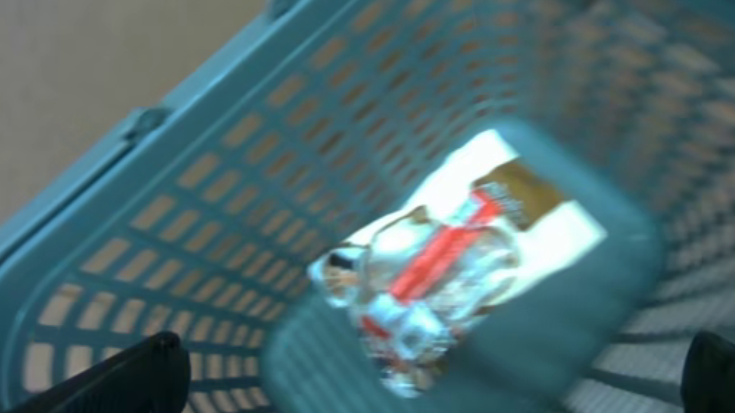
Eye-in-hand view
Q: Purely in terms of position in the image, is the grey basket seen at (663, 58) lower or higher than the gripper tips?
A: Higher.
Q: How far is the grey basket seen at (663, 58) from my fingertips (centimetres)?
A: 27.0 cm.
